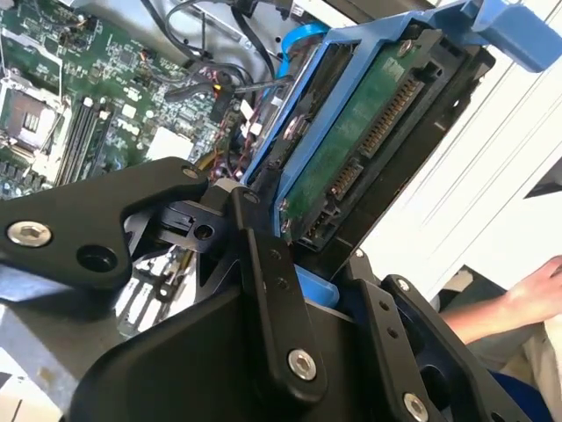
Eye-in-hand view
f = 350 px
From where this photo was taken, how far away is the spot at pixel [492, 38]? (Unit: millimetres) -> 80 mm.
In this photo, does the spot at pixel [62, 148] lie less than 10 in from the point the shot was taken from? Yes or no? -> No.
